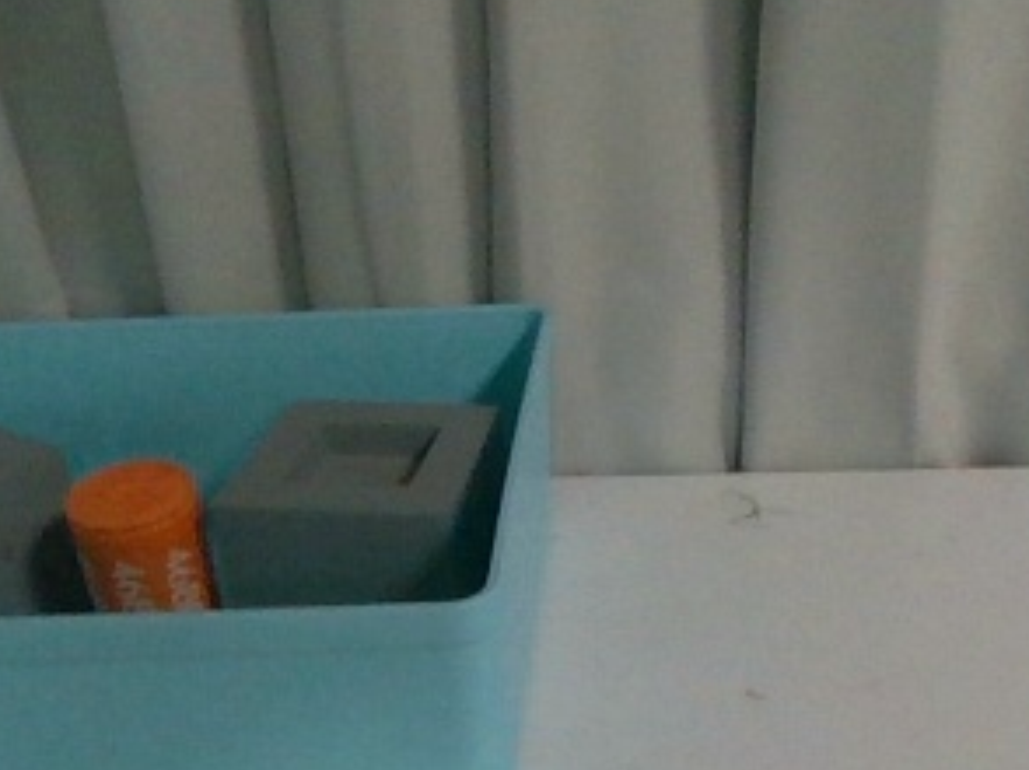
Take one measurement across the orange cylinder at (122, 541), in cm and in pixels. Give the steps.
Physical span ≈ 4.2 cm
Endpoints: (79, 549), (200, 529)
Apparent span = √((200 − 79)² + (549 − 529)²) = 123 px
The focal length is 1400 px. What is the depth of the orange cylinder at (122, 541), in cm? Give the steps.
Distance from the camera = focal length × physical span / apparent span = 1400 × 4.2 / 123 = 47.8 cm
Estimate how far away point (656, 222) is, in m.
0.625
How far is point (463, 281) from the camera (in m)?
0.631
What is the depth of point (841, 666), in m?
0.563
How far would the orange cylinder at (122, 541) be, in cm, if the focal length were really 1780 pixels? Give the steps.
Distance from the camera = focal length × physical span / apparent span = 1780 × 4.2 / 123 = 60.8 cm
